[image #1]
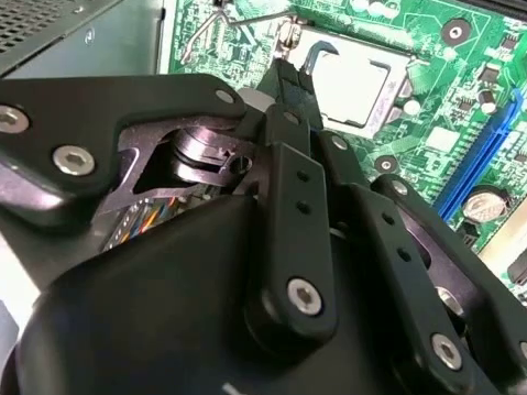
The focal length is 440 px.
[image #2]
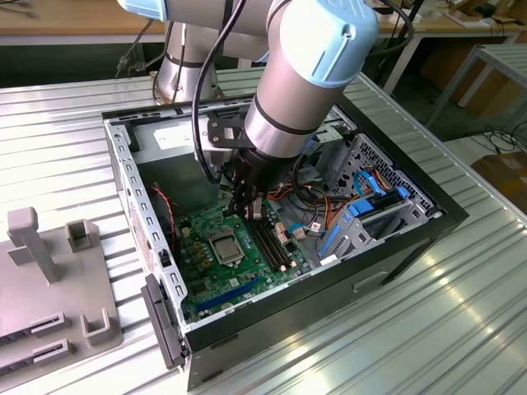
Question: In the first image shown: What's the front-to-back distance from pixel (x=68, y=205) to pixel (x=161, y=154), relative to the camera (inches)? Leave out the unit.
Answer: 1.8

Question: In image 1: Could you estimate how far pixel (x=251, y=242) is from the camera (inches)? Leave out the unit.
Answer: 3.3

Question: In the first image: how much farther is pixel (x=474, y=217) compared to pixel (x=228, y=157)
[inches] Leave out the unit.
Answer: 4.6

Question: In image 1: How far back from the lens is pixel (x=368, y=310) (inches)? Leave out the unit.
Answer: 3.4

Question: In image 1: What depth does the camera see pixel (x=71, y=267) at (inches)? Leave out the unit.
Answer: 2.6

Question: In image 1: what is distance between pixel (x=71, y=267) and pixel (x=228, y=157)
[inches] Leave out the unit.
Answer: 2.5

